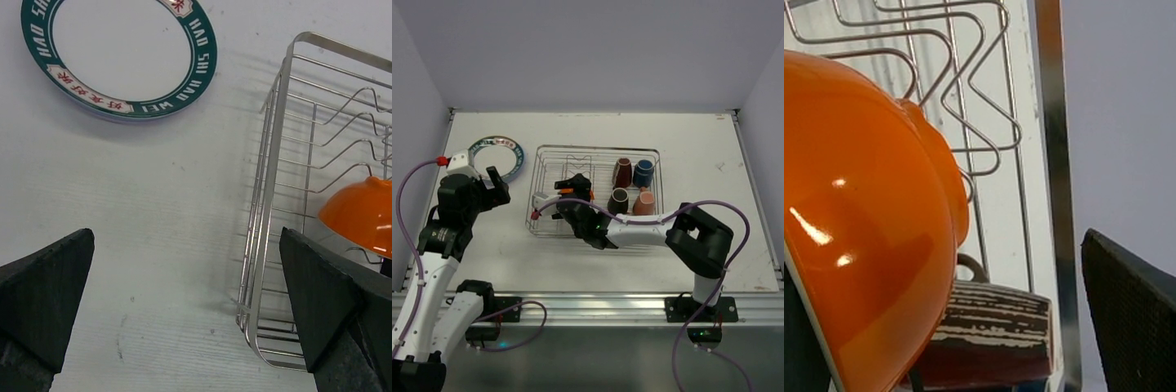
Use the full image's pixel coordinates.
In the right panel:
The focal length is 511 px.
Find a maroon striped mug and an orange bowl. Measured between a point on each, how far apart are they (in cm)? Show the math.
Maroon striped mug: at (995, 329), depth ~ 27.8 cm
Orange bowl: at (853, 219), depth ~ 12.6 cm
Gap in the image plane ~ 8.9 cm
Depth gap = 27.8 - 12.6 = 15.2 cm
Straight-line distance = sqrt(gap in the image plane**2 + depth gap**2) = sqrt(8.9**2 + 15.2**2) = 17.6 cm
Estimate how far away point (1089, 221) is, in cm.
67.7
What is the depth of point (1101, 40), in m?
0.55
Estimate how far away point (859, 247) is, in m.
0.13
